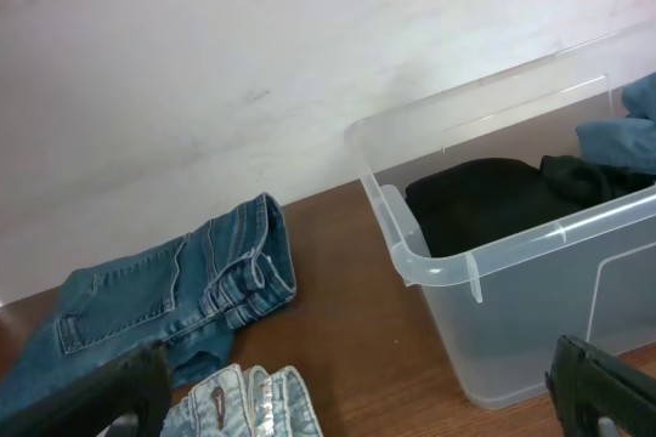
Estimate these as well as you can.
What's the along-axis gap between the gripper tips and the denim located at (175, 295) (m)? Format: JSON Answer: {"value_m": 0.260}
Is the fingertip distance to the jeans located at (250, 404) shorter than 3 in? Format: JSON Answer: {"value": false}
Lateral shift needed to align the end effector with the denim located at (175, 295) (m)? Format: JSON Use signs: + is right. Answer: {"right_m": -0.196}
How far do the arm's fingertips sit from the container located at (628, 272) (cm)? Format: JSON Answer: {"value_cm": 18.1}
